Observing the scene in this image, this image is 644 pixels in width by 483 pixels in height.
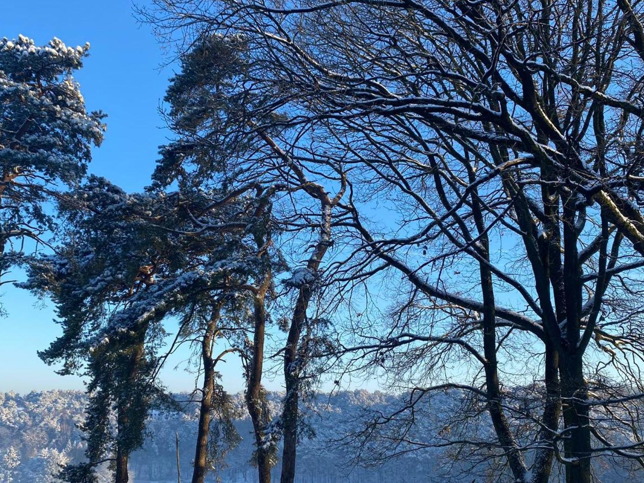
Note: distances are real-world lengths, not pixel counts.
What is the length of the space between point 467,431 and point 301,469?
218 feet

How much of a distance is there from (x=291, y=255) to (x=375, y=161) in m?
1.79

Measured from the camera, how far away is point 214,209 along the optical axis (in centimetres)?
1144

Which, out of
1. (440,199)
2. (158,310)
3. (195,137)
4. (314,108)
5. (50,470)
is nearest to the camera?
(314,108)

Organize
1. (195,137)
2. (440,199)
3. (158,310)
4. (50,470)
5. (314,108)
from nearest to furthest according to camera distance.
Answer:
1. (314,108)
2. (195,137)
3. (440,199)
4. (158,310)
5. (50,470)

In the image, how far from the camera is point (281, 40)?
5005mm

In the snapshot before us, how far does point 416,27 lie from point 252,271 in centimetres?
598

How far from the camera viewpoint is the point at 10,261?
12.4 m

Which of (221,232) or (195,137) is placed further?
(221,232)

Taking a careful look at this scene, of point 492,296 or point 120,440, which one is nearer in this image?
point 492,296

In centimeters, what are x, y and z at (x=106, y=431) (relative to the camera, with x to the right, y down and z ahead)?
(-609, 537, 1415)

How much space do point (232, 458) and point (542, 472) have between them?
7591 cm

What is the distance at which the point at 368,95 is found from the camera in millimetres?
5230

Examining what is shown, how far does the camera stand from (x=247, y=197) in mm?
12274

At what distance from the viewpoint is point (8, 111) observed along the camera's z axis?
40.5 ft

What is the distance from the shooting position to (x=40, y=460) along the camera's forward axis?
76803 mm

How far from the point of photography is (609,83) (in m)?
6.07

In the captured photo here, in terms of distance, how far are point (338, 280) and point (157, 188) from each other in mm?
9344

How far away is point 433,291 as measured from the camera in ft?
25.2

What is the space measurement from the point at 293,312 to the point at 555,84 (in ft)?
14.2

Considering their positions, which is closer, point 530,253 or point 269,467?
point 530,253

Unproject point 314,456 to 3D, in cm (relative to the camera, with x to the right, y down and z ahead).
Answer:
(-104, 2719, 6452)

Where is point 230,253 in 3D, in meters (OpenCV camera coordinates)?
(-1.92, 0.26, 10.80)
